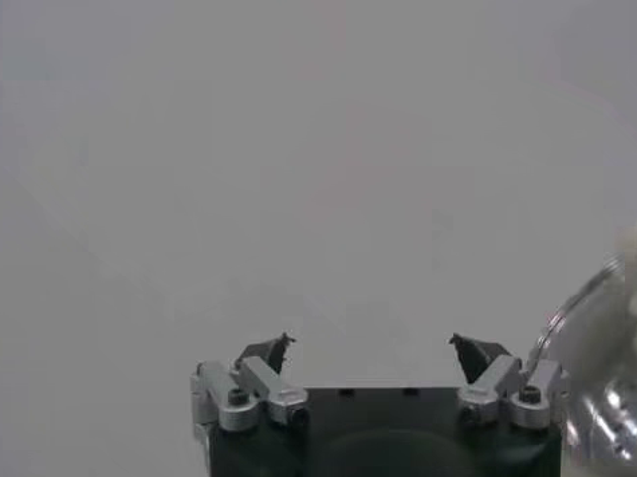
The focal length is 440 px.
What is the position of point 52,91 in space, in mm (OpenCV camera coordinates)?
(-347, -192, 604)

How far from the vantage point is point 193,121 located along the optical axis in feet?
1.964

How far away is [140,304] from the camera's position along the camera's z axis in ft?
1.950

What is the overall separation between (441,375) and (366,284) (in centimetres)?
15.8

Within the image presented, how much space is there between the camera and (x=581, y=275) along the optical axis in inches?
22.50

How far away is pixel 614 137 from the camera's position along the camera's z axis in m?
0.576

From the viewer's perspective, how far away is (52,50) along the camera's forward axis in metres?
0.604

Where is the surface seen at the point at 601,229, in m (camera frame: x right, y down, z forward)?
(0.383, -0.012, 0.572)

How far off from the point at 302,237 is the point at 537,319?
1.092 ft

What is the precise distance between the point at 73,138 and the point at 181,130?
5.61 inches

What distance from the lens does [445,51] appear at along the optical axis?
59.1cm

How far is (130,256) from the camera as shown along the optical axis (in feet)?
1.956

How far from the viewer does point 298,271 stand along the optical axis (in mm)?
588

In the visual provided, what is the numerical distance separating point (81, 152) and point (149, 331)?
252mm

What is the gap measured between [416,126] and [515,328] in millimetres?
302

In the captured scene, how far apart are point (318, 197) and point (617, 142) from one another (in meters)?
0.413

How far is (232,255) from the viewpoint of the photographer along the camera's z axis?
1.941 ft

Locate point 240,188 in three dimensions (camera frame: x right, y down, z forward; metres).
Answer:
(-0.101, -0.066, 0.594)
